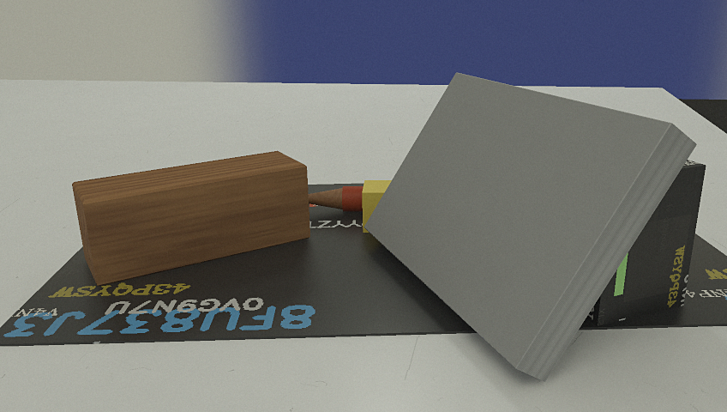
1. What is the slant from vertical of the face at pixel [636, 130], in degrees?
About 34 deg.
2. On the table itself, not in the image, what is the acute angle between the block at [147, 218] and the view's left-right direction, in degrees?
About 31 deg.
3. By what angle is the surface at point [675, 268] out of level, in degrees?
About 90 deg.
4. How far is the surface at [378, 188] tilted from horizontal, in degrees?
About 1 deg.
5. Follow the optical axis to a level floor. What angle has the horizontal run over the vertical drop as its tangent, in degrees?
About 71 deg.
